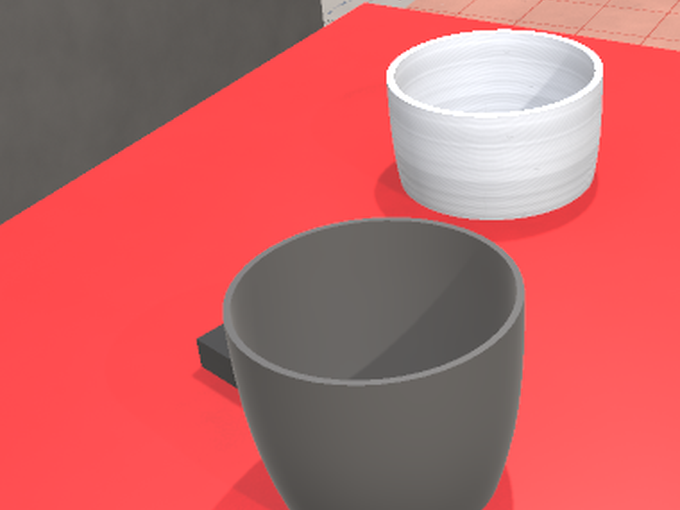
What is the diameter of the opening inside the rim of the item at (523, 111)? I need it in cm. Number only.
8
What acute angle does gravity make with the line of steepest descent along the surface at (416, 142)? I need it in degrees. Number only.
2
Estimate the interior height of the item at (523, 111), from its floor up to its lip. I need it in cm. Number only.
4
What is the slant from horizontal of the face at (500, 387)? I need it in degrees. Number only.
88
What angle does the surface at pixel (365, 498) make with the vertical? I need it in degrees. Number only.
9
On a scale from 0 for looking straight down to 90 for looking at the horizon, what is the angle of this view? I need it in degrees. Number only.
59
